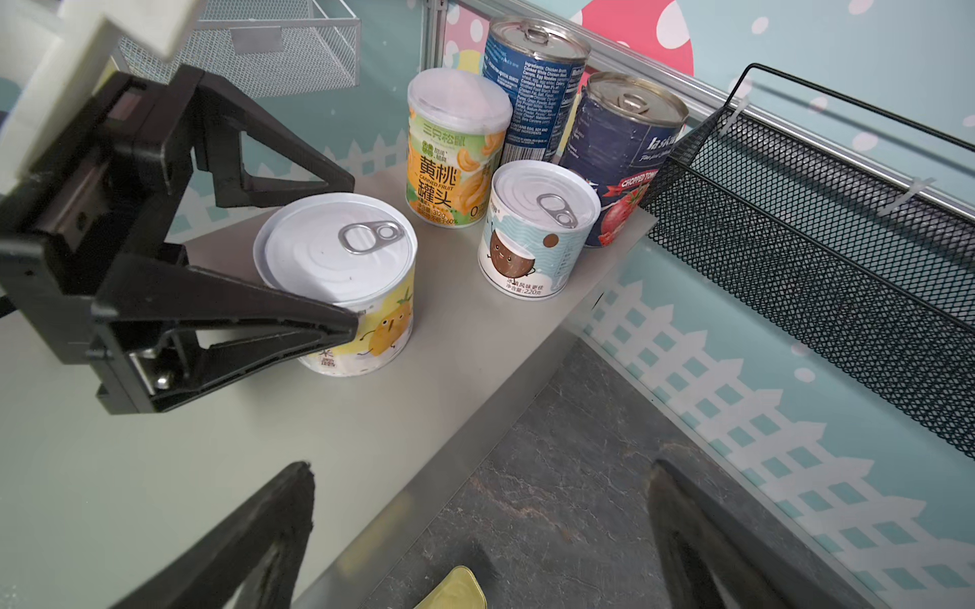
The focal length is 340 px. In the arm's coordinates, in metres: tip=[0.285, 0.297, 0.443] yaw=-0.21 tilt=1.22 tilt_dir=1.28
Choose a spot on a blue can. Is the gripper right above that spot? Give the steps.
Blue can: at (536, 58)
Going straight down, the gripper lands at: (440, 541)
Gap right in the image ≈ 0.040 m
Gap up in the image ≈ 0.259 m
Image right, in the arm's axes = (cos(yaw), sin(yaw)) = (cos(-0.21), sin(-0.21)) = (0.978, -0.208)
Image up, in the arm's axes = (-sin(yaw), cos(yaw)) = (0.208, 0.978)
Move = gap right * image right + gap up * image up = 0.040 * (0.978, -0.208) + 0.259 * (0.208, 0.978) = (0.093, 0.245) m
Goal = tip + move = (0.285, 0.297) + (0.093, 0.245) = (0.378, 0.542) m
Distance to move = sqrt(0.093^2 + 0.245^2) = 0.262 m
Lined up (within 0.02 m)? 0.262 >= 0.02, so no
